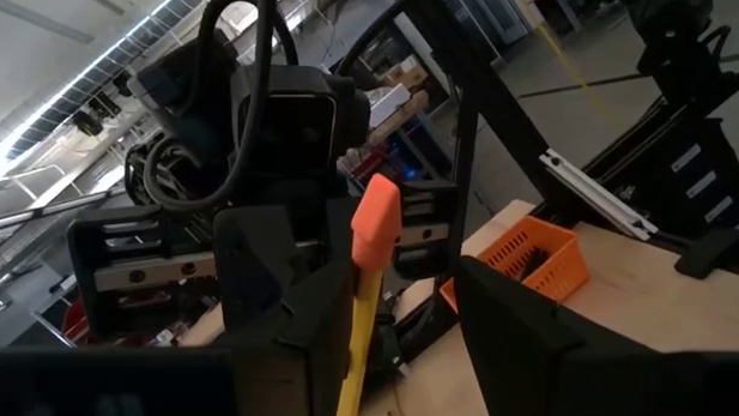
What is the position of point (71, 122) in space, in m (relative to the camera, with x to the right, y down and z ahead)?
(-2.877, -0.821, 3.759)

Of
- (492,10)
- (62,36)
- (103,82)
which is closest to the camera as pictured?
(62,36)

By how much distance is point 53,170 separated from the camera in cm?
386.1

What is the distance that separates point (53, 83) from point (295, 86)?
4241 millimetres

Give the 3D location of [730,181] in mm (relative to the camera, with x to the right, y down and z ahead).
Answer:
(499, -36, 520)

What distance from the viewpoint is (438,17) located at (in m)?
0.455

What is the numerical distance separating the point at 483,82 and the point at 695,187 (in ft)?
1.102

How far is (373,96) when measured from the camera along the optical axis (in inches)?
97.97

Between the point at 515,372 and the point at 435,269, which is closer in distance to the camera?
the point at 515,372

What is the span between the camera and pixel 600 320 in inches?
14.77

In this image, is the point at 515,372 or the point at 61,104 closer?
the point at 515,372

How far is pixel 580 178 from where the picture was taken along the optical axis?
474 mm

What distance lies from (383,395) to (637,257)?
0.351 m

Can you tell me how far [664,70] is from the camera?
51.6 cm

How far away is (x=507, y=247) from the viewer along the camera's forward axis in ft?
1.733

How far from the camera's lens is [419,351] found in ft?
1.755

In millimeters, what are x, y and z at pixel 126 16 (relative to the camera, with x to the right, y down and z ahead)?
(-2093, -1651, 3346)

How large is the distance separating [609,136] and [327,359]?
2818 millimetres

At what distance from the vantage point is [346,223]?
17.7cm

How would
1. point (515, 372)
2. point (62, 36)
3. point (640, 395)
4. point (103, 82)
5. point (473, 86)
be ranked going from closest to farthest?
point (640, 395) → point (515, 372) → point (473, 86) → point (62, 36) → point (103, 82)

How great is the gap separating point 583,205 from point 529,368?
497 millimetres

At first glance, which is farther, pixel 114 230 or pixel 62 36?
pixel 62 36

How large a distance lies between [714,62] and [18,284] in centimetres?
582.2
